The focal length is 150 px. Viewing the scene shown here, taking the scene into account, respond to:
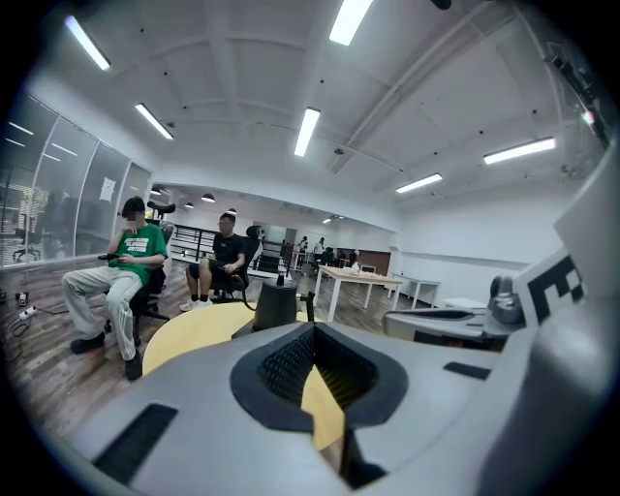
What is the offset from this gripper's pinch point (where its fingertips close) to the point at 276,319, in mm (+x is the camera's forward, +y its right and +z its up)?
(304, -113, -165)

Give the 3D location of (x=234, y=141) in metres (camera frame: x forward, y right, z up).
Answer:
(3.609, -2.333, 3.239)

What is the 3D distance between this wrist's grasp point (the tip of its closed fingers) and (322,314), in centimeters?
256.4

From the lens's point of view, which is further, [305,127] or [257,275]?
[257,275]

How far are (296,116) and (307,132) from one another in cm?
113.2

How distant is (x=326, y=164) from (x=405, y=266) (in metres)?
4.492

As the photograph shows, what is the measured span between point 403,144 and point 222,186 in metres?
4.886

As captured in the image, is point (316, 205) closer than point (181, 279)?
No

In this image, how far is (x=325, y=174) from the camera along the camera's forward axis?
441.1cm

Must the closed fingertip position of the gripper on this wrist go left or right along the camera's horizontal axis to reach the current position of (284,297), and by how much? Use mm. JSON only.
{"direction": "left", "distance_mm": 89}

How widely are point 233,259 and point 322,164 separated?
3920 millimetres

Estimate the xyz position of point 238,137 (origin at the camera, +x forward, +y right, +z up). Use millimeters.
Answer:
(3384, -2091, 3199)

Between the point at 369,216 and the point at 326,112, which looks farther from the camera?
the point at 369,216

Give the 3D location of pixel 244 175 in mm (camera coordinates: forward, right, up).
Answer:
(3886, -1982, 2141)

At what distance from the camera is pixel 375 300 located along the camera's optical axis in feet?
12.016

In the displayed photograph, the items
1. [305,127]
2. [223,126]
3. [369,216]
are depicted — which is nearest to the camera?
[305,127]

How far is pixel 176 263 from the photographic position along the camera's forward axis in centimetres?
334.6

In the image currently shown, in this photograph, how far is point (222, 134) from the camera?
10.614 feet

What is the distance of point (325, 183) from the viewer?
4.439 m

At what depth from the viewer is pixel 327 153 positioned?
3.715 m

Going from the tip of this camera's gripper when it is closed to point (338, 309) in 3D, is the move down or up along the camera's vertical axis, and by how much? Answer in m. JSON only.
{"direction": "down", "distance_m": 1.181}

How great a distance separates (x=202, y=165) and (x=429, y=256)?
776.5 cm

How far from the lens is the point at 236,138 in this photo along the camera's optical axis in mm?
3426

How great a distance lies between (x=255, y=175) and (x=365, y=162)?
321.1cm

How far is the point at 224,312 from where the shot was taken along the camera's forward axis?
535 mm

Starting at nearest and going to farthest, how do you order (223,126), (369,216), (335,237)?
1. (223,126)
2. (369,216)
3. (335,237)

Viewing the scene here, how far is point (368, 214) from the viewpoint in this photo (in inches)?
190.68
